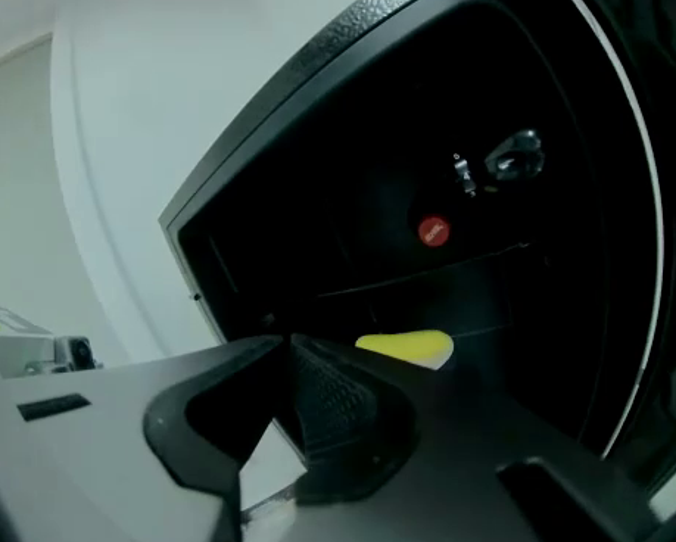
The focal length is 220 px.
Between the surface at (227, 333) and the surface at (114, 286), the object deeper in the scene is the surface at (114, 286).
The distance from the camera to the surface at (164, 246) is 0.50 meters.
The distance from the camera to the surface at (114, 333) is 0.44 meters.
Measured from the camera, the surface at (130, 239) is 0.45 meters away.
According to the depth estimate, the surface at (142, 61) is 0.38 meters from the camera.
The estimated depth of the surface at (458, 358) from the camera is 0.42 meters.
